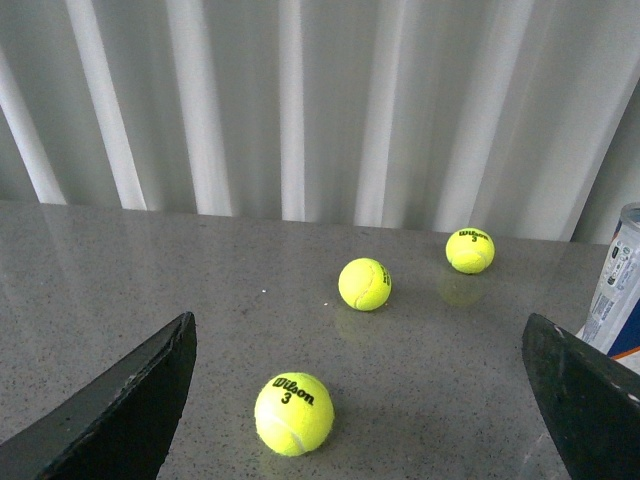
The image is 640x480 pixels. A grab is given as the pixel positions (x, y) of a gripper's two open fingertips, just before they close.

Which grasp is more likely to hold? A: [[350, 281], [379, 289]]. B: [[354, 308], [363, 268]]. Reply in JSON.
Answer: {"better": "B", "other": "too_narrow"}

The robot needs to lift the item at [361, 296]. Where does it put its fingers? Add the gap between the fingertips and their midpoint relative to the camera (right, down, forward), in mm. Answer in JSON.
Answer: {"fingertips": [[335, 279], [395, 292]], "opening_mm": 77, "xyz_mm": [58, 50, 509]}

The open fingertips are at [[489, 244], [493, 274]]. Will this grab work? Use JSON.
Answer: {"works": false, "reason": "slips"}

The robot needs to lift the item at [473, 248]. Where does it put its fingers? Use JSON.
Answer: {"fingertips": [[442, 241], [498, 261]]}

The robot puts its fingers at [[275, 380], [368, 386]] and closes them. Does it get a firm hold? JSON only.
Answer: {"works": false, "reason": "slips"}

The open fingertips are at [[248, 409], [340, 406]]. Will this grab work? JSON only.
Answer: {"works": true}

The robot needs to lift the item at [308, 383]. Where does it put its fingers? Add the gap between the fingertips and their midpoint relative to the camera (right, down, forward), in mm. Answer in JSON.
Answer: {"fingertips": [[243, 414], [345, 416]], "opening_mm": 88, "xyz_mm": [-21, 147, 344]}

